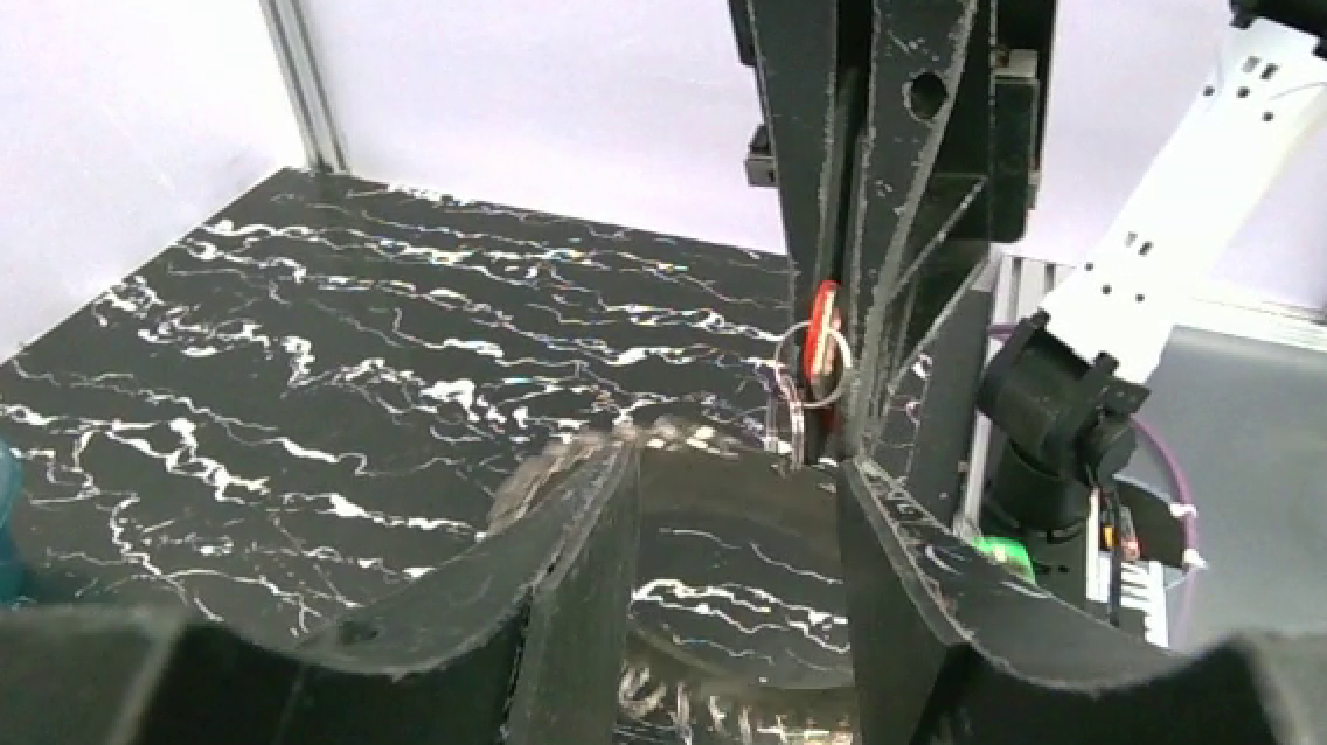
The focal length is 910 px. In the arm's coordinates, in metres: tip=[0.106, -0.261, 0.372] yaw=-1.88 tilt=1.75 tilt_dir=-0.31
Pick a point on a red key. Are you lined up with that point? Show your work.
Red key: at (821, 318)
Where the gripper would land if lowered vertically: below the picture
Offset right in the picture ~ 0.016 m
Offset up in the picture ~ 0.044 m
Picture right, in the arm's axes = (cos(yaw), sin(yaw)) = (cos(-1.88), sin(-1.88)) = (-0.304, -0.953)
Picture up, in the arm's axes = (-sin(yaw), cos(yaw)) = (0.953, -0.304)
Move = offset right * picture right + offset up * picture up = 0.016 * (-0.304, -0.953) + 0.044 * (0.953, -0.304) = (0.037, -0.029) m
Goal = tip + move = (0.106, -0.261) + (0.037, -0.029) = (0.143, -0.290) m
Distance to move = sqrt(0.037**2 + (-0.029)**2) = 0.047 m
Lined up (within 0.02 m)? 0.047 >= 0.02, so no
